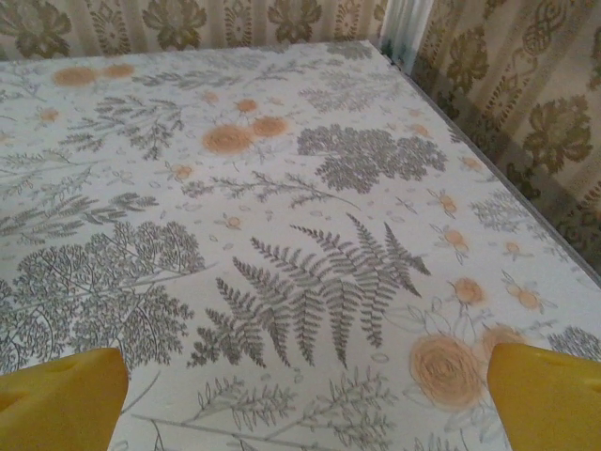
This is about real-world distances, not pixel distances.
How far is the point at x=386, y=44 located from the point at x=183, y=98? Tell me briefly.
Answer:
Roughly 30.0cm in a straight line.
Measure how far the point at x=16, y=48 and the point at x=298, y=132 are from each other. Tell me briefly.
Answer:
Around 32.2cm, point to point.
How far away does the point at x=386, y=44 sit from the point where this was shot? Tell me briefly.
Answer:
Maybe 49.8cm.
How much distance separates the camera from the point at x=513, y=110? Tell me briefly.
Answer:
36.1cm or so.
Work out whether the point at x=204, y=349 or the point at x=581, y=198 is the more distant one. Answer in a sentence.
Answer:
I think the point at x=581, y=198.
Of the point at x=298, y=132 and the point at x=16, y=48, which is a longer way from the camera? Answer in a sentence.
Answer:
The point at x=16, y=48 is farther.
Depth reading at the point at x=183, y=98? Answer in a sentence.
Answer:
Its depth is about 34.9cm.
